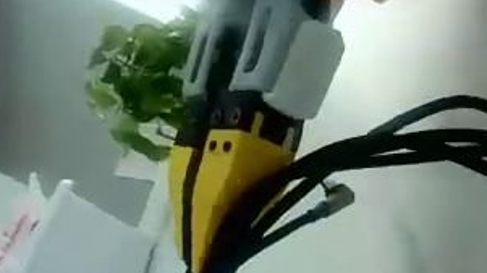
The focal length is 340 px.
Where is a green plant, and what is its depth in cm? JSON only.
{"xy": [133, 88], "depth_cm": 75.8}
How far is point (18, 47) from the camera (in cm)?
261.4
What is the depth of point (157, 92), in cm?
74.2
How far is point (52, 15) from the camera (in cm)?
235.0
